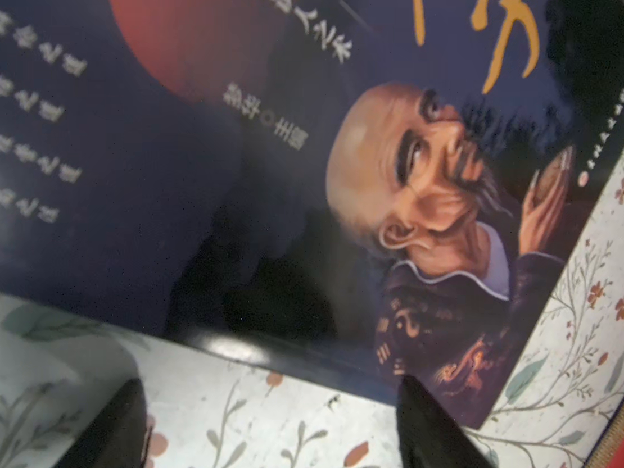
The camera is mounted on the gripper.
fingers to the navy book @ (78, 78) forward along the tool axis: 0.005 m
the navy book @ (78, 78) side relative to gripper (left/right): left
